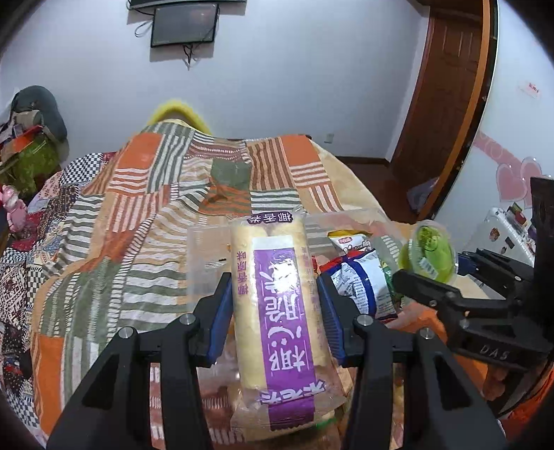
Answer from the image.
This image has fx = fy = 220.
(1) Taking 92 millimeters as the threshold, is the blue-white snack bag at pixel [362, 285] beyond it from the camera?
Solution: yep
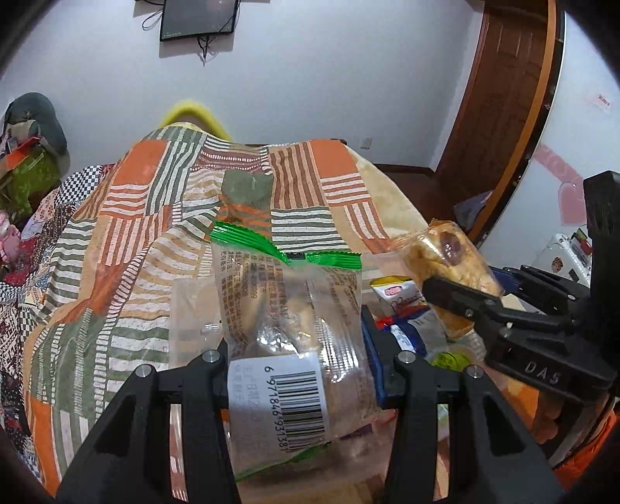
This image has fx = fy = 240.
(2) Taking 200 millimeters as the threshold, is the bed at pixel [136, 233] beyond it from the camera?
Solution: yep
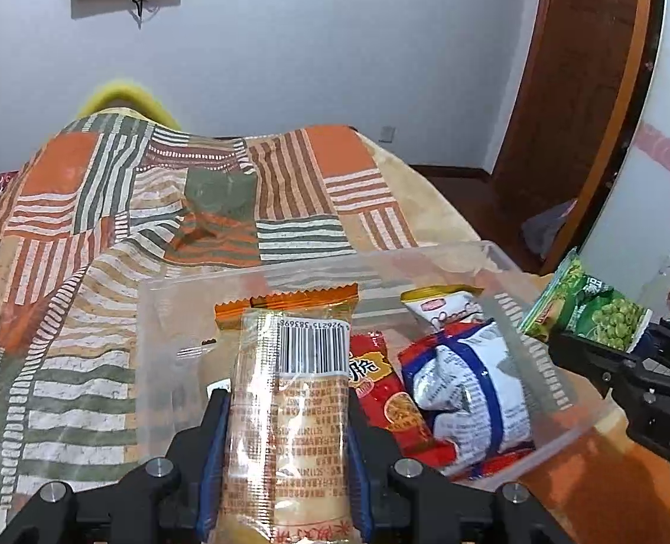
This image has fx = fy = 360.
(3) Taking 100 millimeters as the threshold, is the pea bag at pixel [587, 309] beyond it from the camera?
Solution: yep
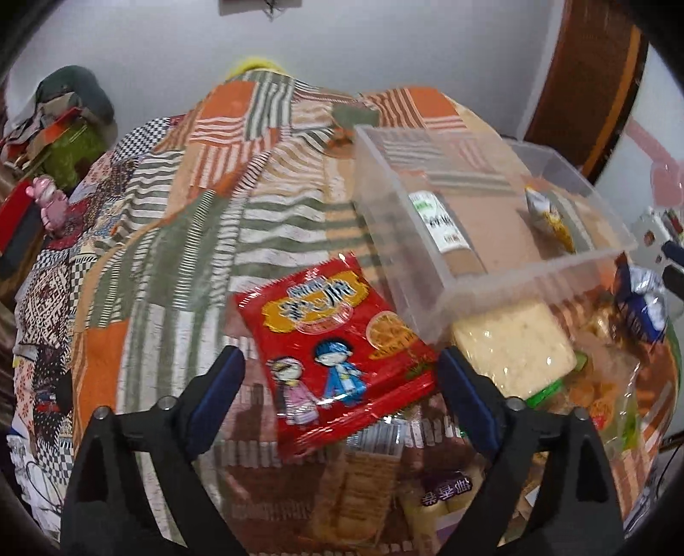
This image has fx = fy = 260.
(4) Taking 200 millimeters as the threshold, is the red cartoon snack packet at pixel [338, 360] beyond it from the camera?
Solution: nope
